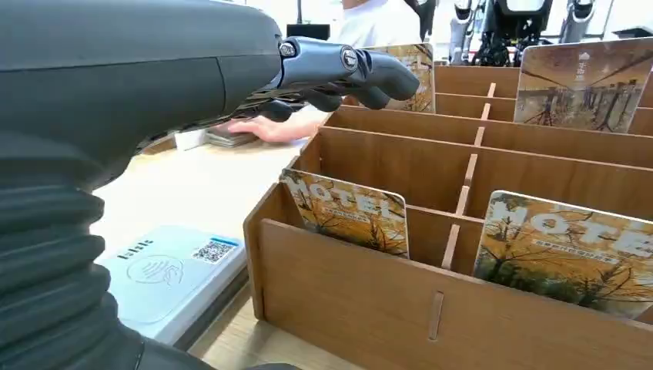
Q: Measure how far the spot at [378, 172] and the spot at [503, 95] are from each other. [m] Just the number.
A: 0.097
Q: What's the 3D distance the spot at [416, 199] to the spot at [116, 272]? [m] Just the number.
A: 0.180
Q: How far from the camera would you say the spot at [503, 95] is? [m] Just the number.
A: 0.212
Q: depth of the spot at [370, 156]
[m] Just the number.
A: 0.201
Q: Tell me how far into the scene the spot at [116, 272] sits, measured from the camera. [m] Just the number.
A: 0.189
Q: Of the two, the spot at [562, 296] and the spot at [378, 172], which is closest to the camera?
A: spot at [562, 296]
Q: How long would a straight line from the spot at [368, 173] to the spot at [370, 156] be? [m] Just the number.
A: 0.011
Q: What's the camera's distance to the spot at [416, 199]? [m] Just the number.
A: 0.197
